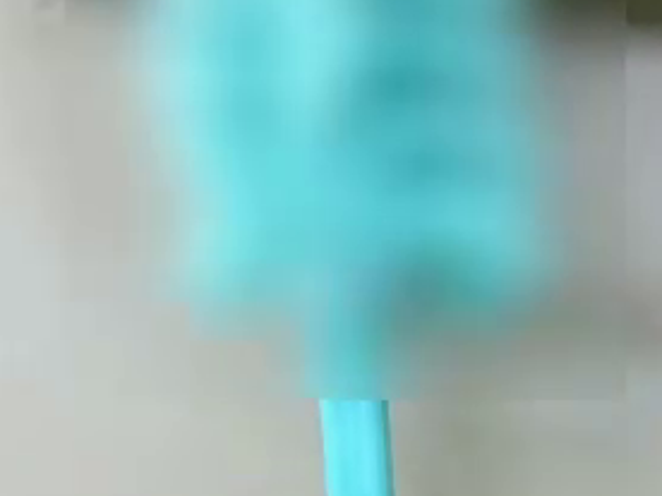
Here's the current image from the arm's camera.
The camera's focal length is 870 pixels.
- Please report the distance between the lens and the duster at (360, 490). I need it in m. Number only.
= 0.120
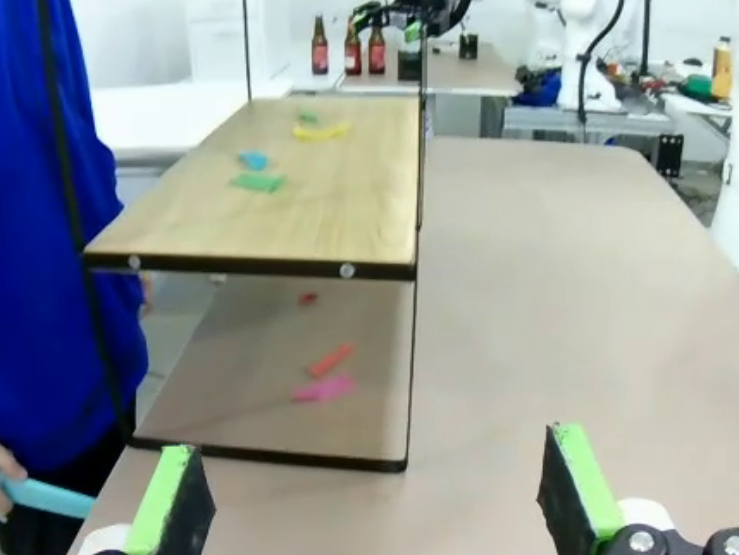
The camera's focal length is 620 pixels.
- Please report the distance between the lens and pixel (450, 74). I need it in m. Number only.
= 2.161
